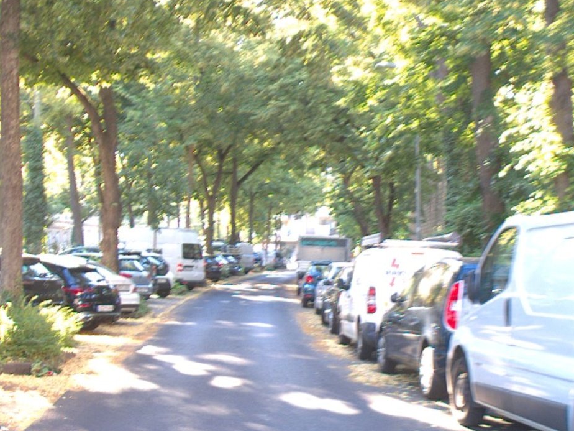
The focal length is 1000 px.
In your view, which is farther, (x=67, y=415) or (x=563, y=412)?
(x=67, y=415)

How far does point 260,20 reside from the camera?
1615 centimetres

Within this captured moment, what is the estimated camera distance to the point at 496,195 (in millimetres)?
24811

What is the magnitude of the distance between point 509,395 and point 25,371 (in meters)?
7.00

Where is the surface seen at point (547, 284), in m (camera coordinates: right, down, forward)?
(2.05, 0.52, 7.82)

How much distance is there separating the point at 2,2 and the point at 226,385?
627 cm

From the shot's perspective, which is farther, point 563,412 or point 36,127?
point 36,127

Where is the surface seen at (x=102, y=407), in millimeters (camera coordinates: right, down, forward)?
(-2039, 2024, 11154)

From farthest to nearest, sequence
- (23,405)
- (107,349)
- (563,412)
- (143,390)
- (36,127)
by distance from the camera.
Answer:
(36,127) > (107,349) > (143,390) > (23,405) > (563,412)

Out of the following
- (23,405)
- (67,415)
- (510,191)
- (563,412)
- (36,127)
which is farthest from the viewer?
(36,127)

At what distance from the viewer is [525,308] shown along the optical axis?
8165 millimetres

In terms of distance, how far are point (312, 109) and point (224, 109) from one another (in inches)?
280

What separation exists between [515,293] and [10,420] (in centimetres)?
526

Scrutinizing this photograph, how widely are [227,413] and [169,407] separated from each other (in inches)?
28.4

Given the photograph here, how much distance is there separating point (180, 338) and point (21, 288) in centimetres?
650

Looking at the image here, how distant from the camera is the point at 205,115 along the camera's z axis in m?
48.3

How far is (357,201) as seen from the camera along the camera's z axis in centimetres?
5593

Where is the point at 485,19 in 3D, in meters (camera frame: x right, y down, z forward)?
(3.34, -3.13, 16.86)

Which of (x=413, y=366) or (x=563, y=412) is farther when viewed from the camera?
(x=413, y=366)

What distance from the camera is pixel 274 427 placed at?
960 centimetres

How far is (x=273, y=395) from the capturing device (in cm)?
1188

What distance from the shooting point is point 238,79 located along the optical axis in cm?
4630

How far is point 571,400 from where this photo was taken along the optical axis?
7.21 meters
